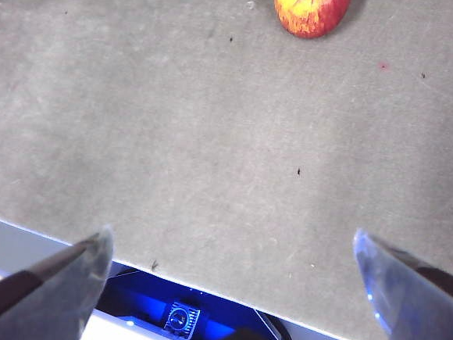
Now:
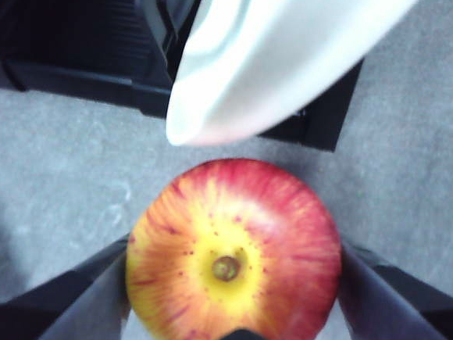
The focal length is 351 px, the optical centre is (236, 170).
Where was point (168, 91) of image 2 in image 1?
out of view
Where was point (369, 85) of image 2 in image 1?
out of view
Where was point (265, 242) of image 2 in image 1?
out of view
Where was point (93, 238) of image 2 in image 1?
[241, 15]
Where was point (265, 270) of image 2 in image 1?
out of view
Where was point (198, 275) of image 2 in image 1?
out of view
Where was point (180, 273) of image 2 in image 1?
out of view
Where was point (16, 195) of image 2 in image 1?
[202, 0]
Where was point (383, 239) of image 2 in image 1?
[372, 7]
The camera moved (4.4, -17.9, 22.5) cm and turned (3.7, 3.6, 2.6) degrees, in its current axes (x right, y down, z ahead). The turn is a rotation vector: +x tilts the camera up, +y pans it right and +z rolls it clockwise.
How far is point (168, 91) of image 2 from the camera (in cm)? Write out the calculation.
In image 1: out of view, so can't triangulate
Estimated depth ≈ 16.9 cm
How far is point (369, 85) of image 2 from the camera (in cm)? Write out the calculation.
In image 1: out of view, so can't triangulate
Estimated depth ≈ 18.0 cm
